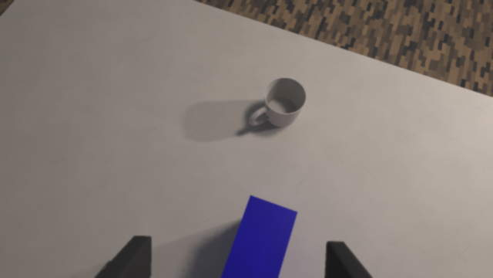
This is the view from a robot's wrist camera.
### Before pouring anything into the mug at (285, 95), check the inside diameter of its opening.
6.9 cm

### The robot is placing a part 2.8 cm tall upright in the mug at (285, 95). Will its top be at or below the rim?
yep

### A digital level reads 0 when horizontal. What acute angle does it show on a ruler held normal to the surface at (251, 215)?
90°

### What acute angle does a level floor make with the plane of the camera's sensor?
23°

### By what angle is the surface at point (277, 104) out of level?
0°

